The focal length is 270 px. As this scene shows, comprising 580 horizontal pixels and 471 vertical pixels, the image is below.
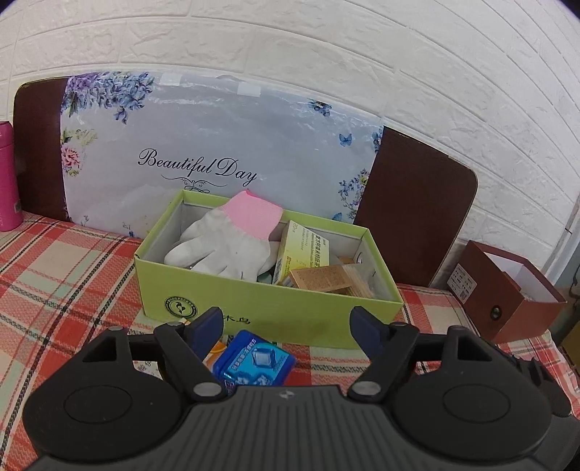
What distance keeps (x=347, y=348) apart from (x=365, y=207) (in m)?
0.205

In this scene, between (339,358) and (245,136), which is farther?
(245,136)

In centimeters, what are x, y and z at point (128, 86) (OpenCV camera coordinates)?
(-21.2, -21.5, 27.1)

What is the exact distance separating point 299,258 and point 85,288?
27.6 centimetres

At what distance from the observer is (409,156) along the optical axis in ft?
1.140

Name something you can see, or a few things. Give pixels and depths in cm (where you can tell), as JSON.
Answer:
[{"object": "floral plastic bag", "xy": [217, 144], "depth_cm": 32.8}, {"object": "light green open box", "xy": [253, 304], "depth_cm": 25.3}, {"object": "pink cuff", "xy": [253, 215], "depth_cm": 33.6}, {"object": "blue tin", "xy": [253, 362], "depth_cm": 20.8}, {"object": "tan carton", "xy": [322, 277], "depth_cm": 28.4}, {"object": "pink bottle", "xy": [9, 174]}]

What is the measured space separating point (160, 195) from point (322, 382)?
0.329 metres

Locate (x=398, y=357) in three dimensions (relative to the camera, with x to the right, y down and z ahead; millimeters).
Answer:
(35, 35, 74)

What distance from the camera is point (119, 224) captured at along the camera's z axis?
38.2 centimetres

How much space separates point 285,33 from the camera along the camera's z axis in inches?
10.74

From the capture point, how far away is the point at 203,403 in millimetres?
55

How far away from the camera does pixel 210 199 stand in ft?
1.175

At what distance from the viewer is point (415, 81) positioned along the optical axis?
30.6cm

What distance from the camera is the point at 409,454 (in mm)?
36

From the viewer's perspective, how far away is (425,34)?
26.4cm

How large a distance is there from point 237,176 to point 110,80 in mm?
243
